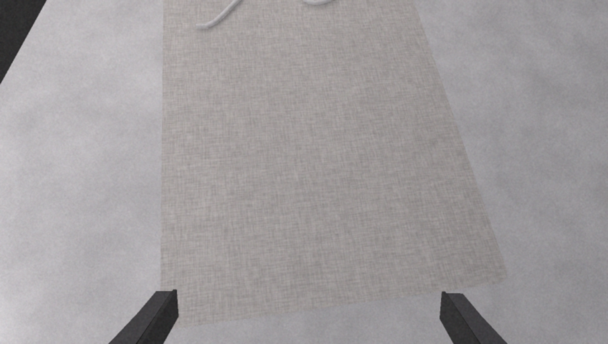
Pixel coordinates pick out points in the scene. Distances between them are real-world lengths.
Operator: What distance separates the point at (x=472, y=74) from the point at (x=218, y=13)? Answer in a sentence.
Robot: The direct distance between the point at (x=472, y=74) and the point at (x=218, y=13) works out to 27.8 centimetres.
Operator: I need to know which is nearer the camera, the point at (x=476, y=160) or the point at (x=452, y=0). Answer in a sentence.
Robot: Between the point at (x=452, y=0) and the point at (x=476, y=160), the nearer to the camera turns out to be the point at (x=476, y=160).
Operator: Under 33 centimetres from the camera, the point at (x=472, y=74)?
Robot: nope
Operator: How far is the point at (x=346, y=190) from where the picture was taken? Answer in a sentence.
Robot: Looking through the camera, the point at (x=346, y=190) is about 35.2 centimetres away.
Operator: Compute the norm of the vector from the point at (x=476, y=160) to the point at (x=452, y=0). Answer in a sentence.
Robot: The Euclidean distance from the point at (x=476, y=160) to the point at (x=452, y=0) measures 20.9 centimetres.
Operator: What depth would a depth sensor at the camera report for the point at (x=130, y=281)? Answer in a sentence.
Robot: From the viewpoint of this photo, the point at (x=130, y=281) is 30.9 centimetres away.
